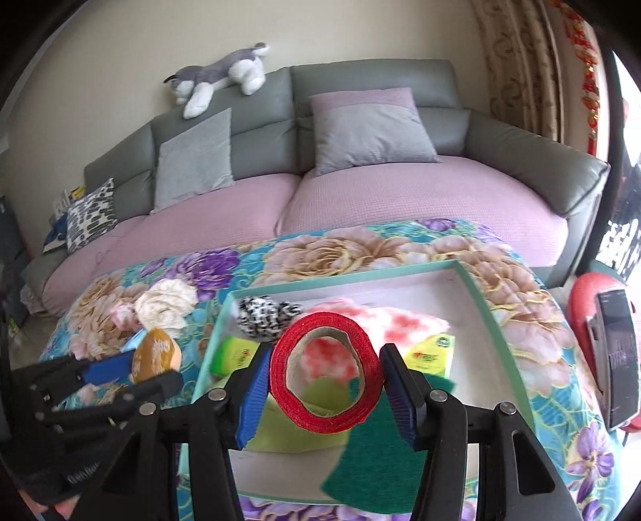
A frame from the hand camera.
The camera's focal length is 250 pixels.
The camera sees the yellow-green packaged sponge at 234,355 at a depth of 23 cm.
The camera is separated from the cardboard core at 325,371 by 21 cm.
Measured from the camera, the closer of the surface at 456,97 and the surface at 332,430 is the surface at 332,430.
From the viewpoint of this photo, the surface at 476,316 is 23 cm away.
The straight-line distance between the surface at 445,238 and the yellow-green packaged sponge at 234,355 is 35 cm.
In the real scene, the surface at 315,368 and the cardboard core at 325,371 are separated by 1 cm, point to point.
The surface at 315,368 is at a depth of 21 cm.
The estimated distance from the surface at 476,316 to the surface at 364,393 is 19 cm.
